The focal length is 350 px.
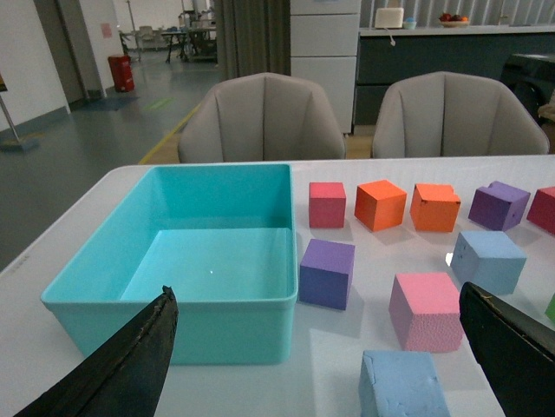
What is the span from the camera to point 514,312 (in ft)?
0.274

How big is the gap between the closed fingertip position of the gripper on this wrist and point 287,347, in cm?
27.7

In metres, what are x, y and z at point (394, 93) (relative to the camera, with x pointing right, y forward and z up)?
(0.343, 1.011, 0.352)

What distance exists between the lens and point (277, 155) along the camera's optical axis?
3.521 ft

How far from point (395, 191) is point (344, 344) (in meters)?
0.287

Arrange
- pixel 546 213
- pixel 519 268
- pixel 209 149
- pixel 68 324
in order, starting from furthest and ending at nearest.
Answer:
pixel 209 149, pixel 546 213, pixel 519 268, pixel 68 324

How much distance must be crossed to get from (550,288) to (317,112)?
702mm

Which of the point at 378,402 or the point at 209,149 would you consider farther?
the point at 209,149

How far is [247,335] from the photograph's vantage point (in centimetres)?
33.3

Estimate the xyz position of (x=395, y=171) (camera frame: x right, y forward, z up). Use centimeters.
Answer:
(27.9, 81.3, 9.9)

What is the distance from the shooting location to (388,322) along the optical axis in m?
0.412

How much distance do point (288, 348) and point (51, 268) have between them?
0.398 meters

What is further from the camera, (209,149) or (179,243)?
(209,149)

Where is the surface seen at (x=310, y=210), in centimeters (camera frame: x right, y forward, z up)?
(5.6, 58.3, 0.5)

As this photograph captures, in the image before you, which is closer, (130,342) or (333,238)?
(130,342)

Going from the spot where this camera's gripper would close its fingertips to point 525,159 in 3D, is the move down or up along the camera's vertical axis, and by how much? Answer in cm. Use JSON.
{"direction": "up", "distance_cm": 15.6}

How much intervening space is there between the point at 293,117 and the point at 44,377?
2.803ft

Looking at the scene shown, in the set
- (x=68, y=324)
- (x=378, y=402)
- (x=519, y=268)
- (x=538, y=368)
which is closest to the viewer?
(x=538, y=368)

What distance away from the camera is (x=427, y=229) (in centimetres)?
57.3

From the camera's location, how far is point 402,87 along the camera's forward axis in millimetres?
1019

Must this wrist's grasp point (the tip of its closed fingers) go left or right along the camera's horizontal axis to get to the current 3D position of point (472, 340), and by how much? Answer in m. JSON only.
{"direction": "right", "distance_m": 0.045}

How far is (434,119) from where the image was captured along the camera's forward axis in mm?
1036

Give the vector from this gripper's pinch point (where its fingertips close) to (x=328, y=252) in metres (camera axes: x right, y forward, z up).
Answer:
(0.054, 0.326, -0.026)

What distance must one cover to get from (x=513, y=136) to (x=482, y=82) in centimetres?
19.2

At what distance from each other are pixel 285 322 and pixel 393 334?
0.495 ft

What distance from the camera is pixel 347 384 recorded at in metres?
0.346

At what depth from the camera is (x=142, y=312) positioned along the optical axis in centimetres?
8.9
